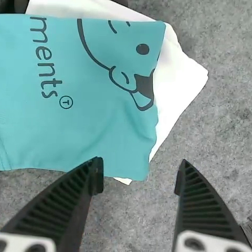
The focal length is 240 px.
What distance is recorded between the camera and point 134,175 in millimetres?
216

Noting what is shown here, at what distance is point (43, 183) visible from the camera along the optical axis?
262mm

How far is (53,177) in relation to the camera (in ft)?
0.859

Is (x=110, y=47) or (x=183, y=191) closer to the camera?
(x=183, y=191)

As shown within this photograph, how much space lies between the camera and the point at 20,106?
0.198 meters

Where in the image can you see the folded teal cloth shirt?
(63, 89)

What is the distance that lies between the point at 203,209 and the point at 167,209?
0.196 metres

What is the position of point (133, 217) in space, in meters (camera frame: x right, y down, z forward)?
(0.009, 0.104, 0.275)

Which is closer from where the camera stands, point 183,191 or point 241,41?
point 183,191

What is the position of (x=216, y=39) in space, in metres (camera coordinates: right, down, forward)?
(0.093, -0.089, 0.251)

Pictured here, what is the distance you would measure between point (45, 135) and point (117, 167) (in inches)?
2.79

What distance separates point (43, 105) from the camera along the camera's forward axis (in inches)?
7.90

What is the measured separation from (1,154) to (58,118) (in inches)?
2.55

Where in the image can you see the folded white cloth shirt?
(178, 79)

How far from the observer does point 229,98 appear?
262 millimetres

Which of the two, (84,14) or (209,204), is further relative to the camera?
(84,14)

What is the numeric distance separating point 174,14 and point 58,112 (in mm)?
153

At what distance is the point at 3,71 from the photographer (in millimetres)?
186

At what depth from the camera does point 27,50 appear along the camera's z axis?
0.603 feet
